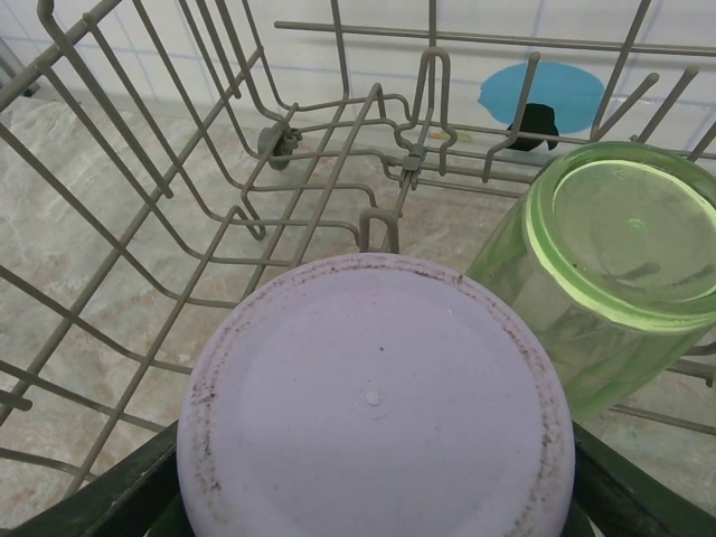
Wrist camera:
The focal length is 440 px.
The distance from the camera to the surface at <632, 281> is 5 inches.
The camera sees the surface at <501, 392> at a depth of 3 inches.
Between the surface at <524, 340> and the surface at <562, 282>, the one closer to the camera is the surface at <524, 340>.
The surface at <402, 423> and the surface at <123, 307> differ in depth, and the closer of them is the surface at <402, 423>.
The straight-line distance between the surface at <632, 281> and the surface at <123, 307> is 12 inches.
